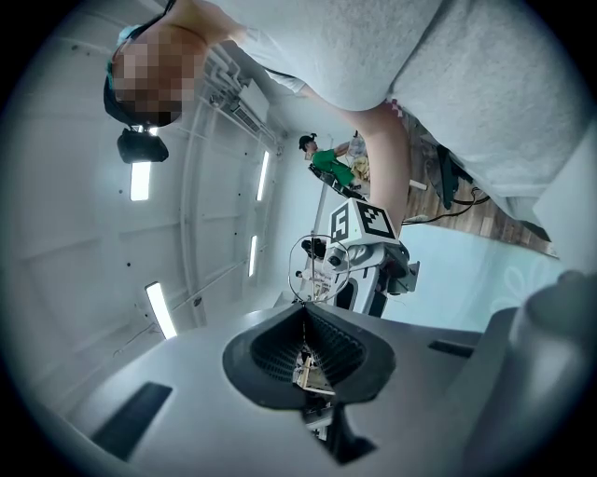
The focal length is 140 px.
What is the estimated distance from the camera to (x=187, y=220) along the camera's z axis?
7.701 feet

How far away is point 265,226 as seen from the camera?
4.917m

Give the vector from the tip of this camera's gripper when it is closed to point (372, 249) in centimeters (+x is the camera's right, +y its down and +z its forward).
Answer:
(7.8, -3.8, 4.8)

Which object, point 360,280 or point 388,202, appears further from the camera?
point 388,202

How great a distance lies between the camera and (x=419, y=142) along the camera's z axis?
4.862 feet

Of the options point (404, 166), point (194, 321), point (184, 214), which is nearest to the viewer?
point (404, 166)

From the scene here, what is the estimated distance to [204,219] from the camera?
2785mm

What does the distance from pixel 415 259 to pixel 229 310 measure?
4776mm

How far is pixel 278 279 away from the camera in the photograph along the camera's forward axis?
17.152ft

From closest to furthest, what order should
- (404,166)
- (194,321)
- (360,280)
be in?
(360,280), (404,166), (194,321)

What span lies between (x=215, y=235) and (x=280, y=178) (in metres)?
2.896

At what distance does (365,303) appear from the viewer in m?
0.134

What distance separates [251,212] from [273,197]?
1089 millimetres

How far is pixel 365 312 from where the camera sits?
13.0cm

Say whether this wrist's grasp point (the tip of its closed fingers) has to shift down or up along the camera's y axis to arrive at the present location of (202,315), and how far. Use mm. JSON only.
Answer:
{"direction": "down", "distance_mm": 1872}

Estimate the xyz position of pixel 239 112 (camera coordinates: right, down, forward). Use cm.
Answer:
(-119.7, -241.9, 207.0)

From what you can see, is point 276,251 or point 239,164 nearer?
point 239,164

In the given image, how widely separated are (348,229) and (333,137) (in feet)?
17.788

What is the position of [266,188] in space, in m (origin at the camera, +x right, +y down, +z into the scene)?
(-1.157, -1.602, 4.502)

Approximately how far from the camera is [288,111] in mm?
3160

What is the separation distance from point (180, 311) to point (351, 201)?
3.728 metres

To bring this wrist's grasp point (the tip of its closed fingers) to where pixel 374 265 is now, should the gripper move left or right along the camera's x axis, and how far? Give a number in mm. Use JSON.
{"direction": "right", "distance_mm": 76}

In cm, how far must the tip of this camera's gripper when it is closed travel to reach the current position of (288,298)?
556.8

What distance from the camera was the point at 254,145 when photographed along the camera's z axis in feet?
12.172

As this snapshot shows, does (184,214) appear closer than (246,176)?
Yes

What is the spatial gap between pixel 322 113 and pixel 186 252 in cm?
474.5

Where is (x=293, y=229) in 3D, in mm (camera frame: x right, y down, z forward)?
(-261, -233, 4862)
